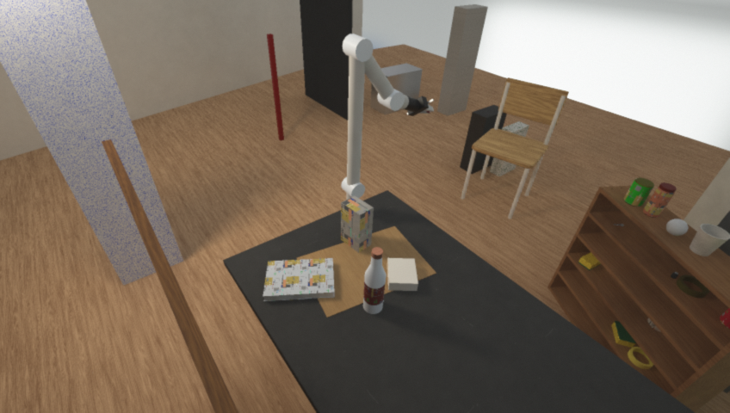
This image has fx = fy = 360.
Question: How far from the camera would you say the book at pixel (299, 280) is? I need it in centimeters. Reply in plain English.
Answer: It's 114cm away.

Question: Can you tell me whether the bottle at pixel (374, 283) or the box at pixel (402, 274) is closer to the camera? Reply in plain English.
Answer: That would be the bottle.

Question: Less than 400cm between the lens and the spot at (89, 187)?
Answer: yes

Question: does the spot at (342, 214) sit further than 200cm away from the lens
Answer: no

Question: Which is further into the scene, the spot at (401, 258) or the spot at (312, 212)? Reply in plain English.
Answer: That's the spot at (312, 212).

